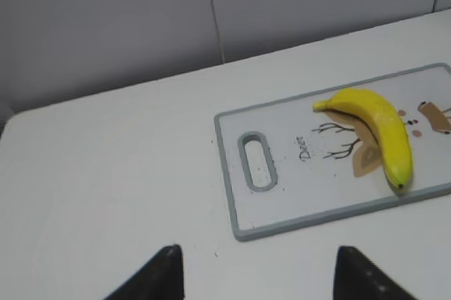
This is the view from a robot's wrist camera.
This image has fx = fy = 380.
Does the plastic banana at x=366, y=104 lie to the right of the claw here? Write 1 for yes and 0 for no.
1
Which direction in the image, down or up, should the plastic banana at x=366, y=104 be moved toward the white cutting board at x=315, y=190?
Down
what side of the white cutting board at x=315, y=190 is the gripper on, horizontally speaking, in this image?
Left
